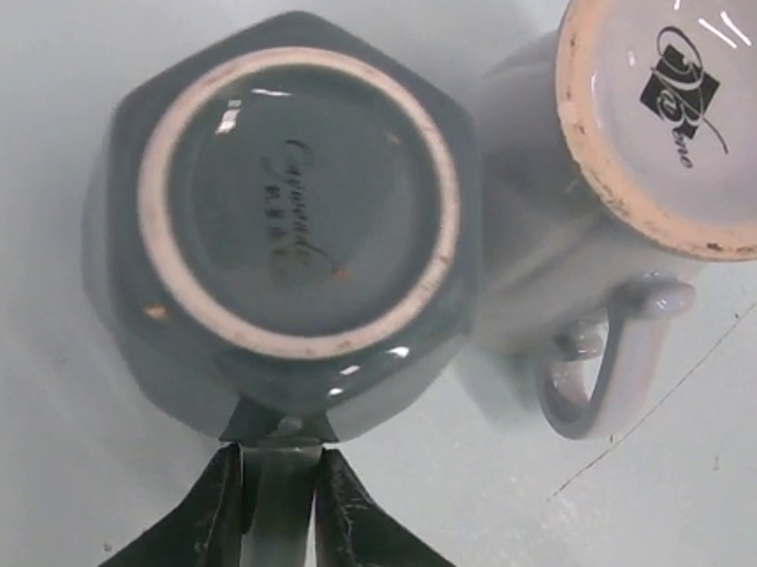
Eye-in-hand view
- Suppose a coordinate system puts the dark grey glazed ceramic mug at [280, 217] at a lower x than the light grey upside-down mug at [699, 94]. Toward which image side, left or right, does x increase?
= right
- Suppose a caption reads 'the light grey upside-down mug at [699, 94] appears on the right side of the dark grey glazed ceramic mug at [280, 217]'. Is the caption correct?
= yes
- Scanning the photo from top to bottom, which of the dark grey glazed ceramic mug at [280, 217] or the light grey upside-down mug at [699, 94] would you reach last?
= the dark grey glazed ceramic mug
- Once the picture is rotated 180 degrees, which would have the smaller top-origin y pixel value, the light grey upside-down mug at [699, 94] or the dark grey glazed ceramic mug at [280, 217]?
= the dark grey glazed ceramic mug
